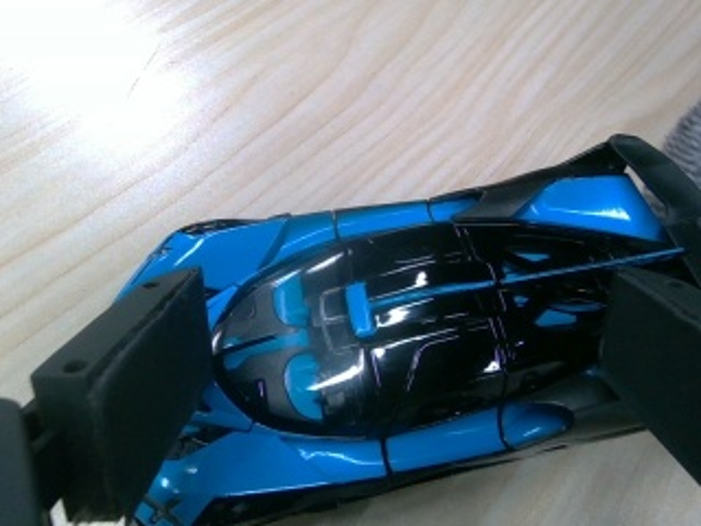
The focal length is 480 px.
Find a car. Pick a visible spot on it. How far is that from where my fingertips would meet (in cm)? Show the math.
Where the fingertips would meet: pixel (399, 294), depth ≈ 11.4 cm
Car: pixel (408, 314), depth ≈ 9.4 cm
Forward = object depth − fingertip depth = 9.4 − 11.4 = -2.0 cm
Right of the fingertips ≈ 0.0 cm
Down from the fingertips ≈ 0.3 cm
Straight-line distance = √(forward² + right² + down²) = √((-2.0)² + 0.0² + 0.3²) = 2.0 cm
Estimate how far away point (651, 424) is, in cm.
7.7
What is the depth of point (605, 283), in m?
0.106
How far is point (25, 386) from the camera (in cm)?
11.7
